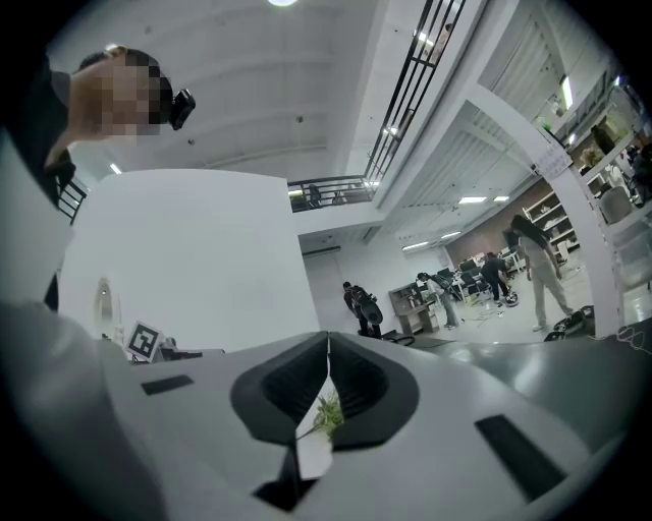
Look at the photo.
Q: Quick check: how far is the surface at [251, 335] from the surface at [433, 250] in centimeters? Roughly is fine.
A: 732 cm
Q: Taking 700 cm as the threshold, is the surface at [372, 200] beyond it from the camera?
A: No
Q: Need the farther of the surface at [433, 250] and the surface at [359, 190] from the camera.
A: The surface at [433, 250] sits farther back.
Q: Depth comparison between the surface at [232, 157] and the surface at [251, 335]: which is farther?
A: The more distant is the surface at [232, 157].
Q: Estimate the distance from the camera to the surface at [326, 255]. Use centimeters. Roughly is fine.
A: It's 396 cm away.
